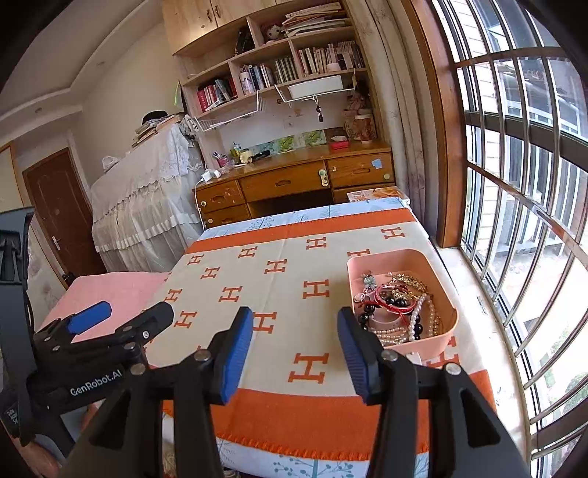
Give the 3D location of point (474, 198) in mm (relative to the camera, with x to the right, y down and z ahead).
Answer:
(752, -231, 696)

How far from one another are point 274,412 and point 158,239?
1.598 metres

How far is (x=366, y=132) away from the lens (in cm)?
108.9

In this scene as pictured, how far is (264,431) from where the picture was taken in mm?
200

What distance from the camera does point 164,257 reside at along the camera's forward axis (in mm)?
1535

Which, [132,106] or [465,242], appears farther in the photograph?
[132,106]

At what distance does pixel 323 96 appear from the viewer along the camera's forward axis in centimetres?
126.6

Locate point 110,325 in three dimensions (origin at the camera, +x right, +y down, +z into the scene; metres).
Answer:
(-0.745, 0.289, 0.644)

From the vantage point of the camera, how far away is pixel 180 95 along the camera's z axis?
1.115m

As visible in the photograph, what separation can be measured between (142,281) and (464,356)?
1.142 meters

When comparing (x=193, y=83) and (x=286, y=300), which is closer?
(x=286, y=300)

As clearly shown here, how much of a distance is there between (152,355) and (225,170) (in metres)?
1.329

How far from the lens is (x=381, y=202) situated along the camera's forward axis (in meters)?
0.604

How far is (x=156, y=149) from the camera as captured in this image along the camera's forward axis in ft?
4.140

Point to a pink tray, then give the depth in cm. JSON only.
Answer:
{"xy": [402, 262], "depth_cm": 34.9}

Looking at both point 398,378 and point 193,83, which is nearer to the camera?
point 398,378

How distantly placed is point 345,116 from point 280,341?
144.2 cm

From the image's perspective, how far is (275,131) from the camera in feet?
4.850

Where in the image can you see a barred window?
(514, 184)
